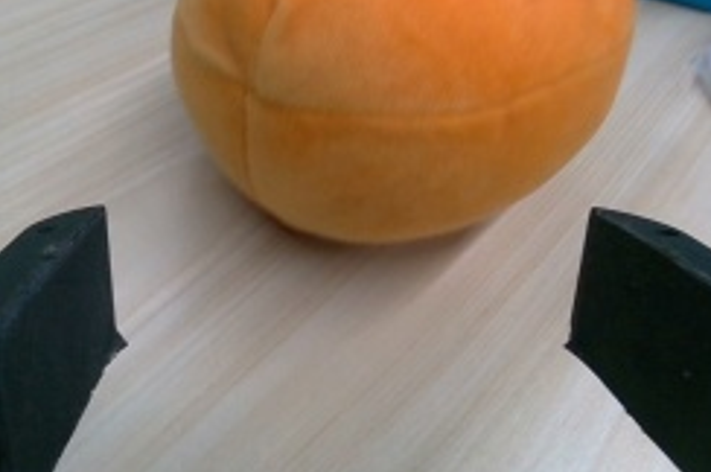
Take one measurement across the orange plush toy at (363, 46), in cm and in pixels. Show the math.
Physical size ~ 11.7 cm
Endpoints: (173, 46), (627, 46)
Apparent size = 627 - 173 = 454 px
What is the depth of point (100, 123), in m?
0.23
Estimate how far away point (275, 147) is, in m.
0.15
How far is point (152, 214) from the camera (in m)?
0.21
